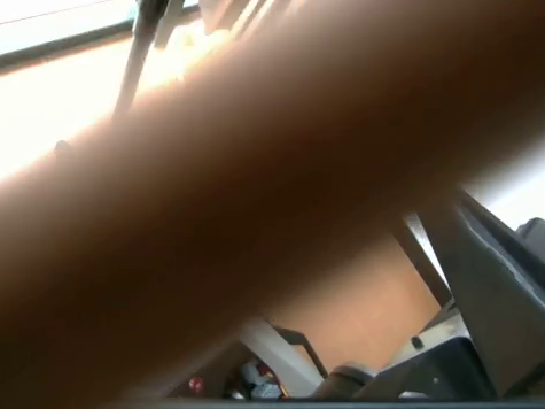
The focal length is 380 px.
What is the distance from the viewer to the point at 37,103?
1.01m

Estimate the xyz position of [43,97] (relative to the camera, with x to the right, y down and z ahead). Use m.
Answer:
(-0.661, -0.310, 1.028)

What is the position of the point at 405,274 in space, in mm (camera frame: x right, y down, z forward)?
(532, 278, 1511)

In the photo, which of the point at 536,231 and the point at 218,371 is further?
the point at 218,371

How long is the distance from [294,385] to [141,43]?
0.82m

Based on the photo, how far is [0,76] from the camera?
3.241 feet

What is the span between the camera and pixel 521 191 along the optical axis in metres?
1.13

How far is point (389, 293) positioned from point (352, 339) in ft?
0.83

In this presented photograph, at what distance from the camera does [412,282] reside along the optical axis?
1.51m

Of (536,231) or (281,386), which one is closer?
(536,231)

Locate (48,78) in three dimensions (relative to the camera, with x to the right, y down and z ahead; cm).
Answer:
(-66.0, -37.1, 105.3)

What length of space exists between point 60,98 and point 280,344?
93.0 cm

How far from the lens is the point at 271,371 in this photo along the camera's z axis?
3.065ft

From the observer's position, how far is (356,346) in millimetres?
1302

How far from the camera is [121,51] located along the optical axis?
1.20 meters

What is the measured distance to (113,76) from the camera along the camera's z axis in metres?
1.16

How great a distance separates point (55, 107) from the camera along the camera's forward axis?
1.04 m

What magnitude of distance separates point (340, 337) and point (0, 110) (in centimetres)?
124.4

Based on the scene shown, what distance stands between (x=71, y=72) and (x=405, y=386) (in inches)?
46.65

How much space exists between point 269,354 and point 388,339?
0.65 metres
